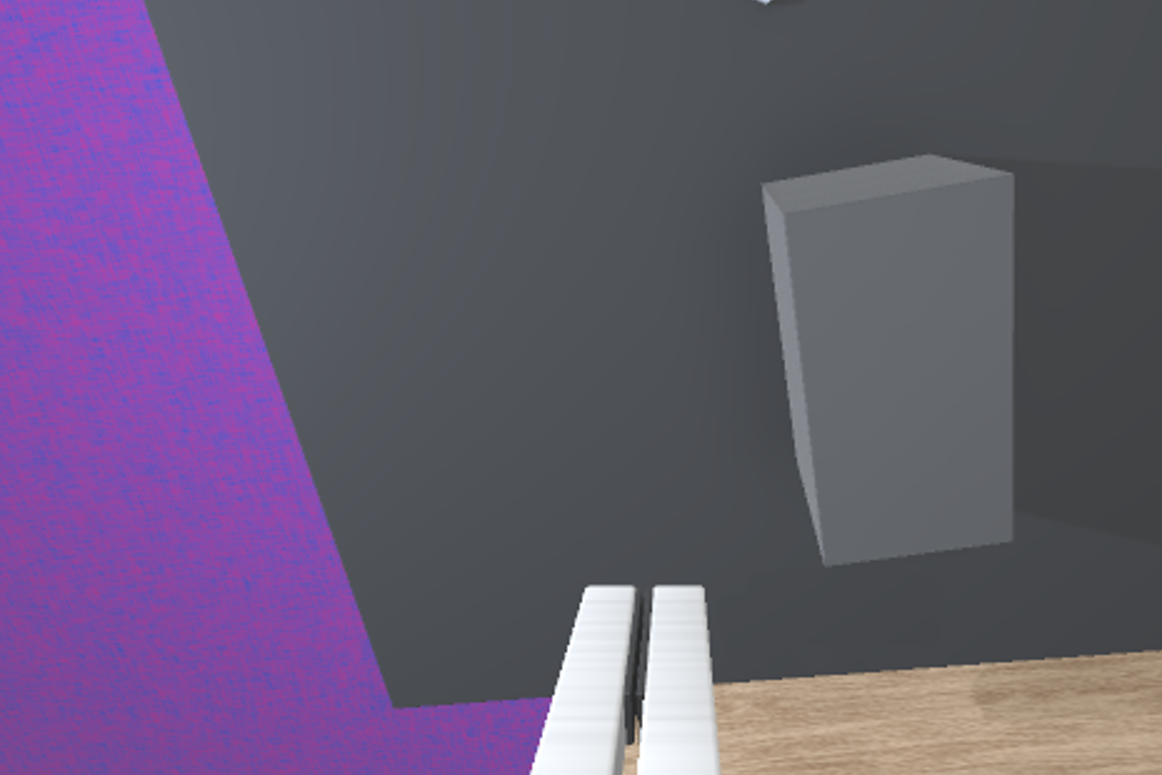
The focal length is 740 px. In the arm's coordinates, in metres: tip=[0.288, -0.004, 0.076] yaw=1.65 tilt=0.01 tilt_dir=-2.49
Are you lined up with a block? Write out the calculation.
Block: pixel (900, 353)
Going straight down, the gripper lands at: (674, 357)
Gap right in the picture ≈ 0.063 m
Gap up in the picture ≈ 0.026 m
Picture right, in the arm's axes = (cos(yaw), sin(yaw)) = (cos(1.65), sin(1.65)) = (-0.079, 0.997)
Picture up, in the arm's axes = (-sin(yaw), cos(yaw)) = (-0.997, -0.079)
Move = gap right × picture right + gap up × picture up = 0.063 × (-0.079, 0.997) + 0.026 × (-0.997, -0.079) = (-0.031, 0.061) m
Goal = tip + move = (0.288, -0.004) + (-0.031, 0.061) = (0.257, 0.057) m
Length of the move = √((-0.031)² + 0.061²) = 0.068 m
Lined up (within 0.02 m)? 0.068 ≥ 0.02, so no
